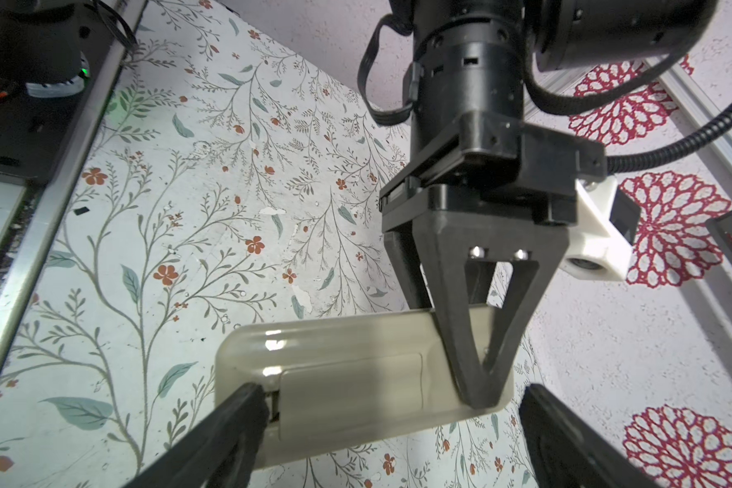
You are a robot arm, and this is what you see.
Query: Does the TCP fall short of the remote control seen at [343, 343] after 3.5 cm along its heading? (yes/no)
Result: No
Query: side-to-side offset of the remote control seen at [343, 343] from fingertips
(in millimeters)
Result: 18 mm to the left
